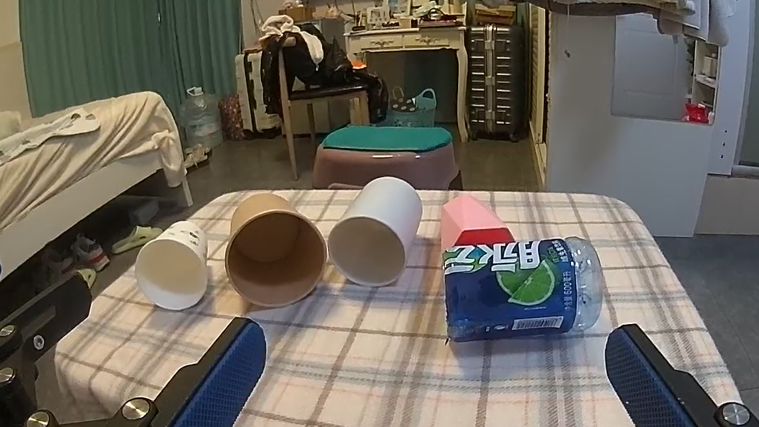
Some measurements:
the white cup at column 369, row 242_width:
6.2 cm
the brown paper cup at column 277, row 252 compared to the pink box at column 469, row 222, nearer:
The pink box
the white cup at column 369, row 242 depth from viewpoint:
34.6 cm
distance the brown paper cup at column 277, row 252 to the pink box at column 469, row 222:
19.8 cm
